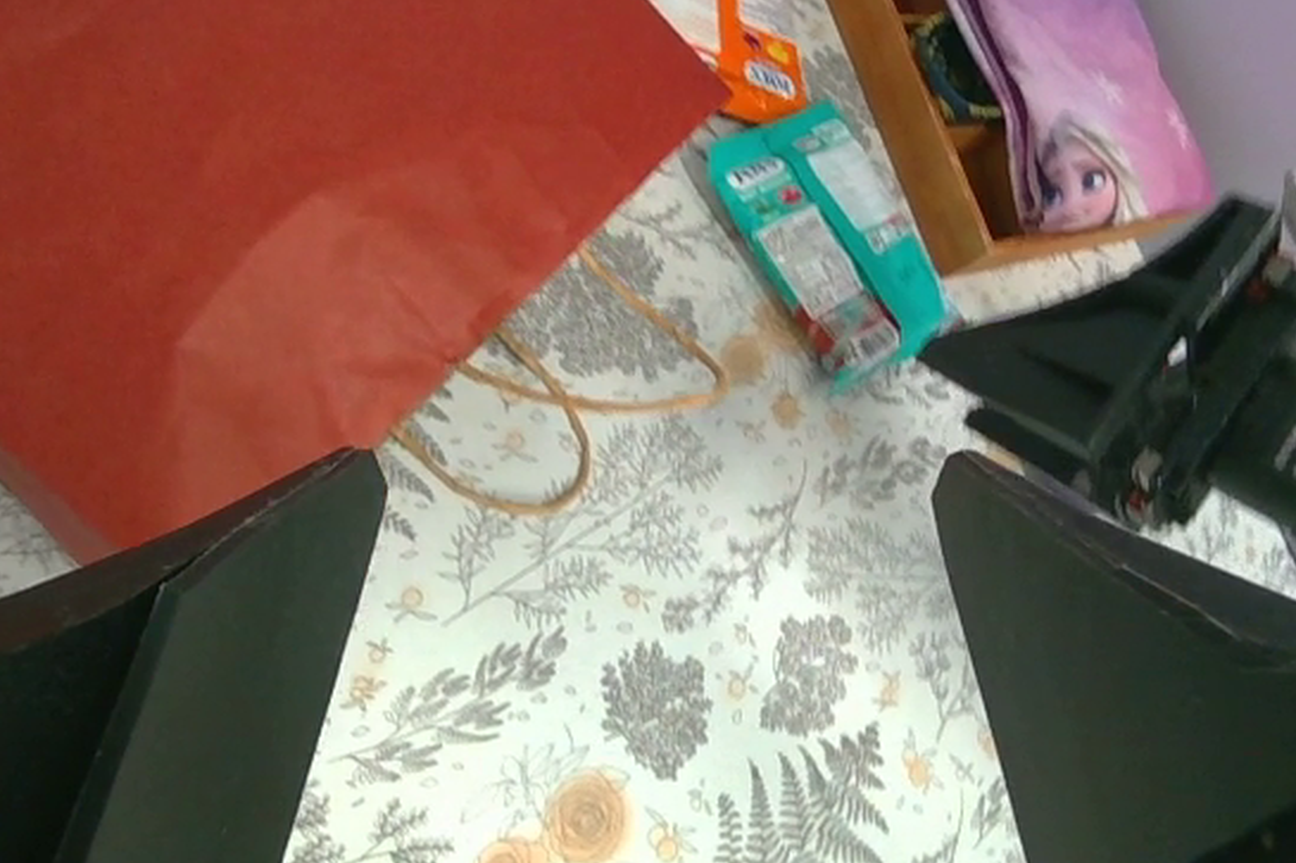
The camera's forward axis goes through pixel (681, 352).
**Question:** Report the vector from the camera to the teal packet as three numbers in cm, with axes x right, y down, z forward.
**Answer:** (9.1, -6.9, 56.2)

